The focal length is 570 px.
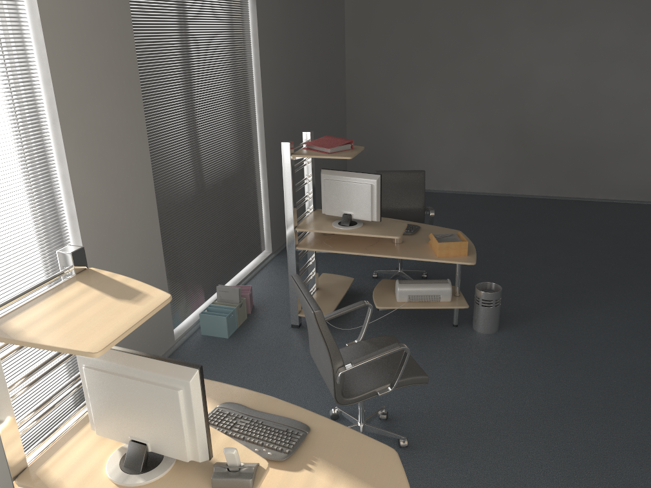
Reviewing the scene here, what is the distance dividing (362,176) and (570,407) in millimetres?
2154

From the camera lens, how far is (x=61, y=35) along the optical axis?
3169mm

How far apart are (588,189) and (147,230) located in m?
6.39

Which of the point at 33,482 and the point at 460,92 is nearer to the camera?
the point at 33,482

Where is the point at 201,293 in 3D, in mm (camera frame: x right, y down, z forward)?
(-1096, 440, 5039)

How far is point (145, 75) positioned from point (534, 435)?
11.5 ft

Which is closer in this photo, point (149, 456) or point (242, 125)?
point (149, 456)

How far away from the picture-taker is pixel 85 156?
343 cm

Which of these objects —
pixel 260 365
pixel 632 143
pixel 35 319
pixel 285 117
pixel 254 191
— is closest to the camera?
pixel 35 319

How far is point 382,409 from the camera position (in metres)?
3.61

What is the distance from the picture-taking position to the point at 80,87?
3.34 m

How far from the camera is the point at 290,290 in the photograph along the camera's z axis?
15.4 ft

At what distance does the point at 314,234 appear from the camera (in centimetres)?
481

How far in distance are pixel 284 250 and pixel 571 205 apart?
4.12 metres

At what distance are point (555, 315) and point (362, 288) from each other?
5.70ft

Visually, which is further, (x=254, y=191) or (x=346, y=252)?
(x=254, y=191)

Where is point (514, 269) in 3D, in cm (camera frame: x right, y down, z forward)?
(194, 26, 584)

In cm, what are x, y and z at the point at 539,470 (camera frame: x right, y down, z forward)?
(120, 126, 319)

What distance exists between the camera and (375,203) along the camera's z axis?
4.37m

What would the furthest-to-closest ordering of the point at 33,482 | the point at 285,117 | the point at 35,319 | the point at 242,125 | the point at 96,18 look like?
the point at 285,117 → the point at 242,125 → the point at 96,18 → the point at 33,482 → the point at 35,319

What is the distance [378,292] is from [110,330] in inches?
125

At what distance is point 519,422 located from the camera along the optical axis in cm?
359

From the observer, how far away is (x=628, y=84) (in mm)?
7442
